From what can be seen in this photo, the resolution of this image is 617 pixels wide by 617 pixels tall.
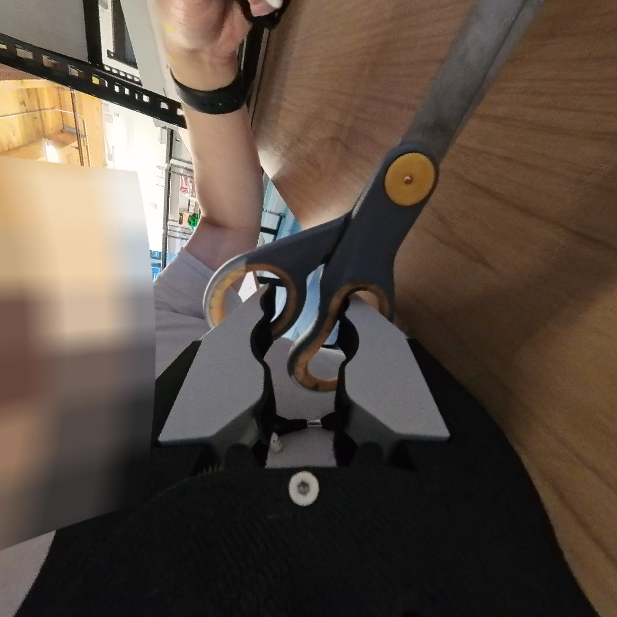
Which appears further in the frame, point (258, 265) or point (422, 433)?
point (258, 265)

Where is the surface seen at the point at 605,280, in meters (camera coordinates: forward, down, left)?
(0.067, -0.007, -0.077)

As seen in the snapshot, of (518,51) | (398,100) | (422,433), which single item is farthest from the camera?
(398,100)

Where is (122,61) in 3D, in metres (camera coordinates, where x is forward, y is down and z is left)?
(1.584, -1.514, 1.140)

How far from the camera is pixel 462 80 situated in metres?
0.078

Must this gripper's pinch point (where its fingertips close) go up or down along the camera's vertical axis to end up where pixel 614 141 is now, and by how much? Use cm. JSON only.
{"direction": "up", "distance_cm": 3.1}

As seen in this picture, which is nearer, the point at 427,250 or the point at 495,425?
the point at 495,425

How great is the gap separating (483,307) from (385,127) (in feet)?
0.399

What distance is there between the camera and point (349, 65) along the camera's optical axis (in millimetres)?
196

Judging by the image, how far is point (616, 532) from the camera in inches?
2.40

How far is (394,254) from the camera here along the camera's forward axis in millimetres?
102

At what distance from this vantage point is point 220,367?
3.25 inches

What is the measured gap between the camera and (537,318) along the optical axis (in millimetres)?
79

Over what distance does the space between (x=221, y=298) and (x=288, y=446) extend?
0.639 feet

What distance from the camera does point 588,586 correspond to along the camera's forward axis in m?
0.064

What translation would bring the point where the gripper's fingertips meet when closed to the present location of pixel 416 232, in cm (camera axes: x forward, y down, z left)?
(-3.0, -2.3, -5.3)

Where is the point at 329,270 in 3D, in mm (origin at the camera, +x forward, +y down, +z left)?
(106, -16, -9)

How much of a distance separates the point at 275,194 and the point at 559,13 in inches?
194.92

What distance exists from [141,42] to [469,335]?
1241 millimetres

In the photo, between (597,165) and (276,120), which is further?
(276,120)

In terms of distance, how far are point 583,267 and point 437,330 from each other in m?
0.048

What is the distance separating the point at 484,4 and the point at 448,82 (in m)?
0.019

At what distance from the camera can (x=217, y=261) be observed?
15.40 inches

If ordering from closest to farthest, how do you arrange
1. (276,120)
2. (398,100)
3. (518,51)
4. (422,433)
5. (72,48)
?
(422,433) < (518,51) < (398,100) < (276,120) < (72,48)

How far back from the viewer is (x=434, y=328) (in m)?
0.110

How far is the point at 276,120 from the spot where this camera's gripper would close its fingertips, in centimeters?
33.8

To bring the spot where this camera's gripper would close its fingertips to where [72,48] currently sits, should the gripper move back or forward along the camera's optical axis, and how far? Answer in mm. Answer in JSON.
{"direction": "forward", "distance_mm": 891}
